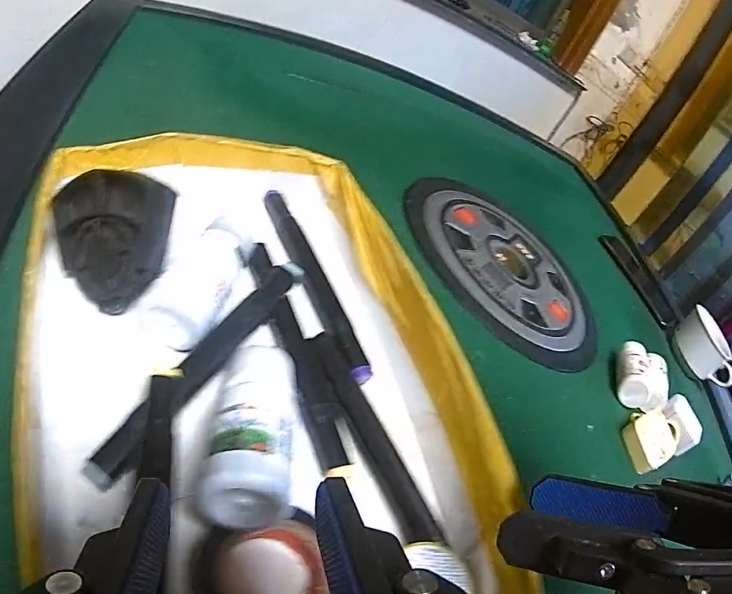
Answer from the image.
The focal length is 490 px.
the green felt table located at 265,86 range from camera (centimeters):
47.5
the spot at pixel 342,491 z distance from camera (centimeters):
10.6
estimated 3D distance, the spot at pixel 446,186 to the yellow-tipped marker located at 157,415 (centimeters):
39.5
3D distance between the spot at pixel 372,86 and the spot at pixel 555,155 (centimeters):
42.5
